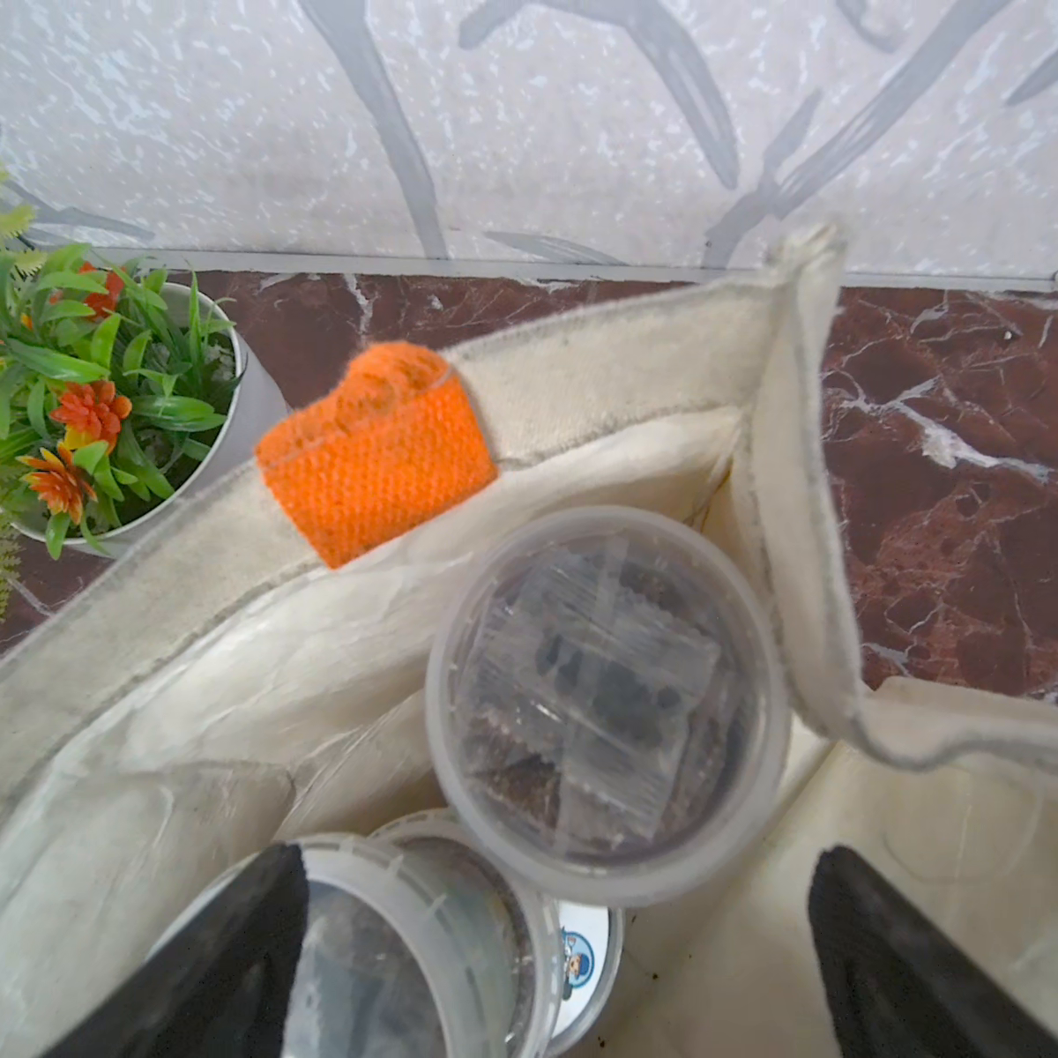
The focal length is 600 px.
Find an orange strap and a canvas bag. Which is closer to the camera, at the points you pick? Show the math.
Orange strap: pixel (380, 453), depth: about 10.5 cm
Canvas bag: pixel (204, 718), depth: about 14.2 cm
Depths: 10.5 < 14.2
Closer: orange strap
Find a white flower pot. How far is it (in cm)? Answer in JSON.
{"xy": [257, 409], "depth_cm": 28.5}
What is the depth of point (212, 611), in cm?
11.9
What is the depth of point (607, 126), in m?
0.343
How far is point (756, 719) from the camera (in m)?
0.106
